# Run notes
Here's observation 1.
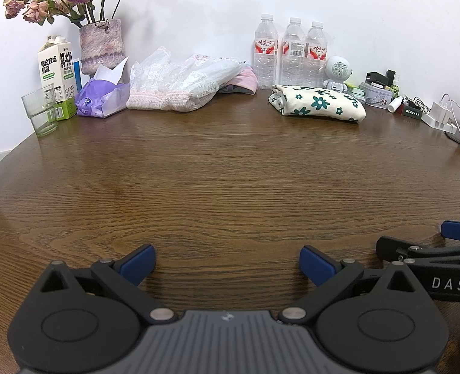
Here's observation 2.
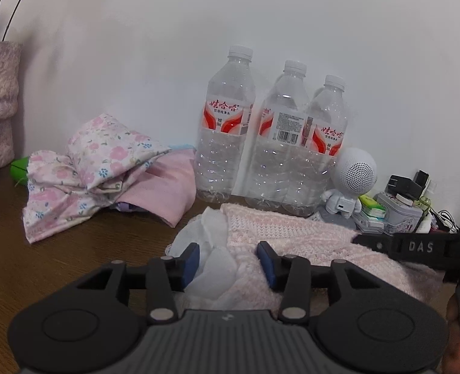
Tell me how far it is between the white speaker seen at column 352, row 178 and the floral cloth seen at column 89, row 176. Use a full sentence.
The real-world distance between the white speaker seen at column 352, row 178 and the floral cloth seen at column 89, row 176 is approximately 36 cm.
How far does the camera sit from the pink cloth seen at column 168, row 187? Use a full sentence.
The distance between the camera and the pink cloth seen at column 168, row 187 comes out to 27 cm.
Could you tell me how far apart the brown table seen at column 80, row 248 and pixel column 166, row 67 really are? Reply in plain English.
Straight-line distance, the brown table seen at column 80, row 248 to pixel column 166, row 67: 27 cm.
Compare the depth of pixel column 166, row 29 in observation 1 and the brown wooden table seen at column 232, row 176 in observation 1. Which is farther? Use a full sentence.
Checking pixel column 166, row 29 in observation 1 against the brown wooden table seen at column 232, row 176 in observation 1, the farther from the camera turns out to be pixel column 166, row 29 in observation 1.
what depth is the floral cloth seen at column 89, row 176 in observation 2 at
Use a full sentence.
The floral cloth seen at column 89, row 176 in observation 2 appears at a camera distance of 21 cm.
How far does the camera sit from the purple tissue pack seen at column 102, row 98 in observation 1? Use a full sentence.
The photo places the purple tissue pack seen at column 102, row 98 in observation 1 at a depth of 40 cm.
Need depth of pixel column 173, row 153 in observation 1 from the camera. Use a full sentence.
Measured from the camera, pixel column 173, row 153 in observation 1 is 28 cm away.
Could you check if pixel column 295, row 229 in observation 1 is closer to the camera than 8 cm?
No
